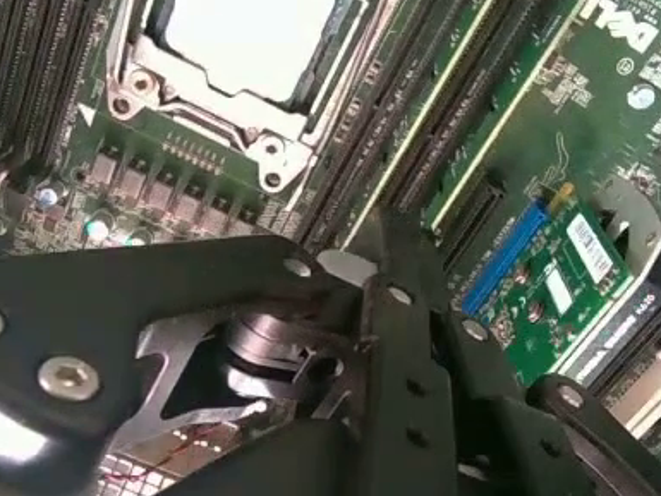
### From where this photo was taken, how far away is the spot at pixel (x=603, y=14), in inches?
8.2 inches

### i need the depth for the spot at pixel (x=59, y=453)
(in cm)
6.9 centimeters

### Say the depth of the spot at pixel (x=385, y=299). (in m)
0.124 meters

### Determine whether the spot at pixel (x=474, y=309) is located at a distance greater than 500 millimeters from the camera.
no

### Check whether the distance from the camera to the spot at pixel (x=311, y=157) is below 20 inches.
yes

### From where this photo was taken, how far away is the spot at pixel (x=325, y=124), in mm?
228 millimeters

